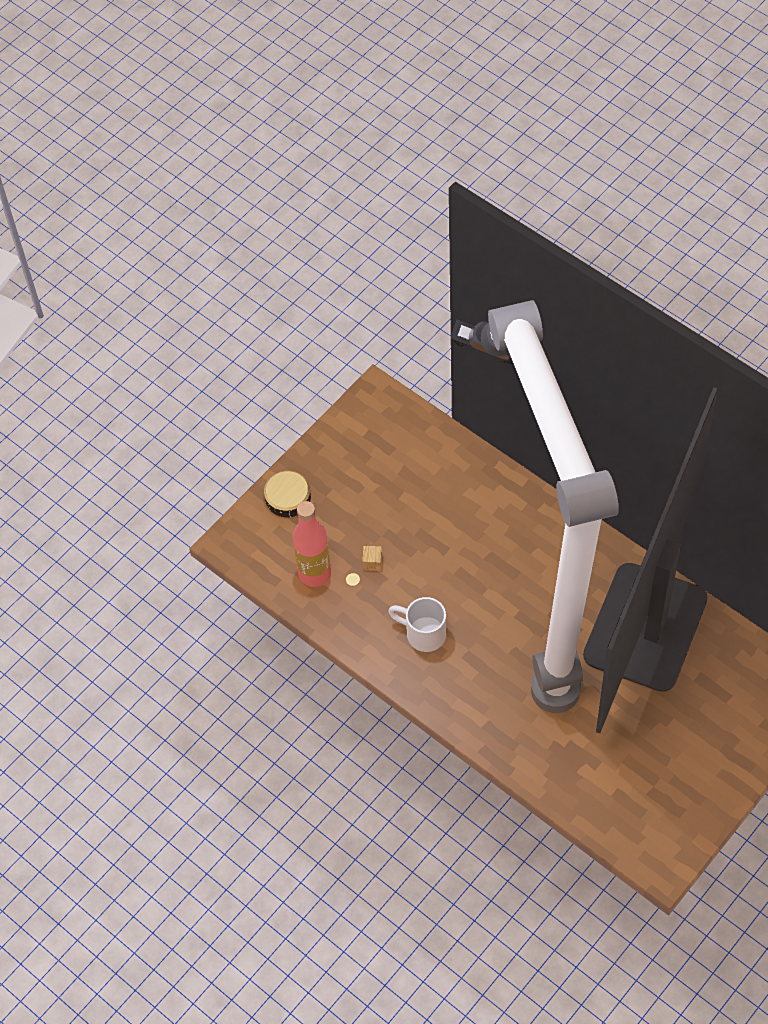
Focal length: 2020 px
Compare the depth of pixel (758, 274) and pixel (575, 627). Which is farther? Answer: pixel (758, 274)
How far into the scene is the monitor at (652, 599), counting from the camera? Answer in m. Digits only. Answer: 3.44
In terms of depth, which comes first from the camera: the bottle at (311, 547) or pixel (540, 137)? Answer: bottle at (311, 547)
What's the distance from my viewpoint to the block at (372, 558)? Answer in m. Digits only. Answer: 3.65
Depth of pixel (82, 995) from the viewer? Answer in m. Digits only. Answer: 4.04
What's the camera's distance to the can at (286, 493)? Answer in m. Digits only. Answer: 3.72
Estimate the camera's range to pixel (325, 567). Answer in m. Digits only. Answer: 3.62
